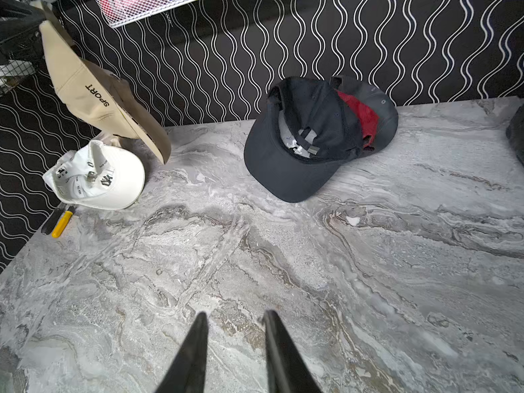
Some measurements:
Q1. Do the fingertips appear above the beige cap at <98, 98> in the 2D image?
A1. No.

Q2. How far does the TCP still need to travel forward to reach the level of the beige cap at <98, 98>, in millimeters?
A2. 361 millimeters.

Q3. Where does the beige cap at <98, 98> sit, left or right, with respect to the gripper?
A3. Left.

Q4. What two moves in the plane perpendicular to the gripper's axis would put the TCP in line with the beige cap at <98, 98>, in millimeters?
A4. 251 millimeters to the left, 56 millimeters up.

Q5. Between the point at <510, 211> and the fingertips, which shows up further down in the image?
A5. The fingertips.

